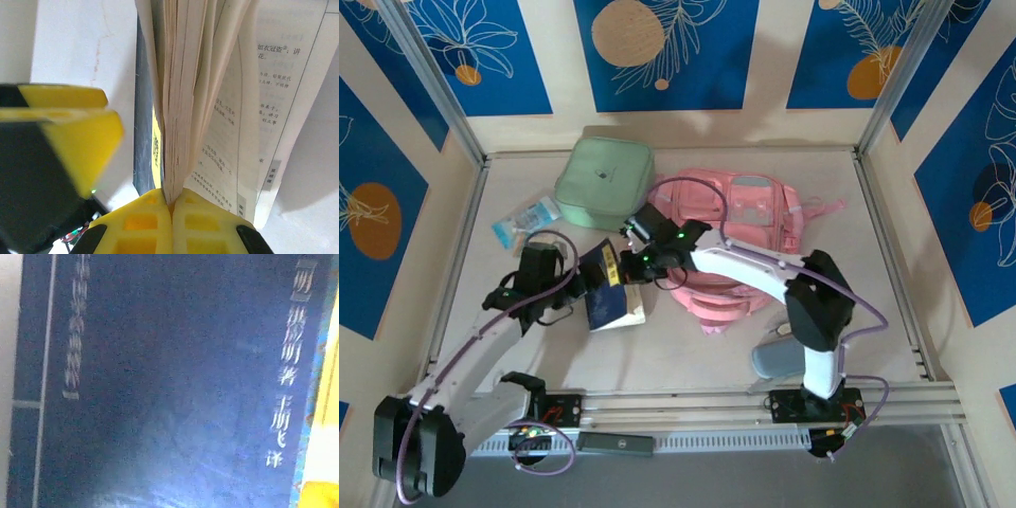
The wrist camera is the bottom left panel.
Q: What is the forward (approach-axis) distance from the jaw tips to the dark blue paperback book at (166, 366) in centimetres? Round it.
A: about 3 centimetres
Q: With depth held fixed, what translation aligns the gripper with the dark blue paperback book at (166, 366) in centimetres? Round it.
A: right 1 centimetre and up 2 centimetres
